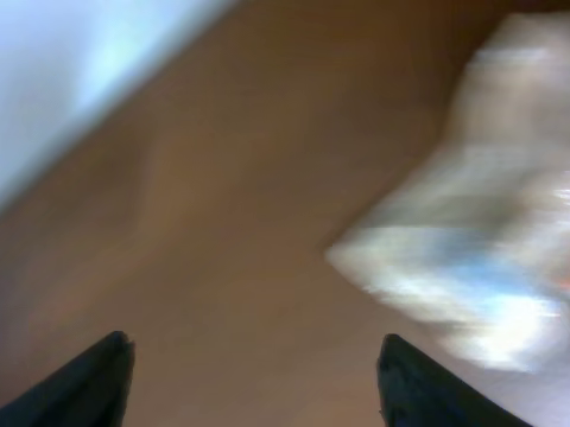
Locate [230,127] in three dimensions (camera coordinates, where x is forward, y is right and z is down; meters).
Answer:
(0.354, -0.050, -0.080)

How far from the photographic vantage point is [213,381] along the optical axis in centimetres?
32.8

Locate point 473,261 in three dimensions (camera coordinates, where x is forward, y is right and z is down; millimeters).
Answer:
(310, 145, 37)

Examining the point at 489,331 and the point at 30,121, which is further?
the point at 30,121

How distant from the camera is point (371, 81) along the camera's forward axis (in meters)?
0.34

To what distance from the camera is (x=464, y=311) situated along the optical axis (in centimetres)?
30.7

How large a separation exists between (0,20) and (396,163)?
31.3 cm

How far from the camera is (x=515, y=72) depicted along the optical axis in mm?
320

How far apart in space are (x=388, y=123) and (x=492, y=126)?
0.256ft

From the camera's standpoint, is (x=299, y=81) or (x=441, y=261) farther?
(x=299, y=81)

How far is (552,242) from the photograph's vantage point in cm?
30.3

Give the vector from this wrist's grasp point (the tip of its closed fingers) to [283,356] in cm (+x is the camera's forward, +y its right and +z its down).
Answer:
(22.8, 0.6, 8.5)

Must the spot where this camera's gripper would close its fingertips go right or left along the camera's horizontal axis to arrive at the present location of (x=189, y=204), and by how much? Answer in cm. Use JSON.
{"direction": "left", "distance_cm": 8.0}

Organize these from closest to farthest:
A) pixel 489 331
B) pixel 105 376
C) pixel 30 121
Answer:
pixel 105 376 < pixel 489 331 < pixel 30 121

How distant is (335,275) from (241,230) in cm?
8.9

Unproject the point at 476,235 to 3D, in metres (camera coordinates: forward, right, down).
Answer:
(0.311, 0.148, 0.017)

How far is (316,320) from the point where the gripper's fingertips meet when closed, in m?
0.24

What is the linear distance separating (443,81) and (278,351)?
0.26 meters

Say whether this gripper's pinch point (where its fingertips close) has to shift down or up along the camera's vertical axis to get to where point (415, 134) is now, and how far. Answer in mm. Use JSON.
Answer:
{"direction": "up", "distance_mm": 100}

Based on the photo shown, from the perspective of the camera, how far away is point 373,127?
13.15 inches

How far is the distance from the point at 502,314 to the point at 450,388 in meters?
0.28

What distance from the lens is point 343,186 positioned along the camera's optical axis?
33.2 cm

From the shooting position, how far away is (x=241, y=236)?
13.39 inches

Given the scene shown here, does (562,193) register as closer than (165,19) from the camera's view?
Yes

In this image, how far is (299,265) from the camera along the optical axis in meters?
0.33

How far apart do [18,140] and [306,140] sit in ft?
0.90

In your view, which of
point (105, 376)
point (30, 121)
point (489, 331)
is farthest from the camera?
point (30, 121)
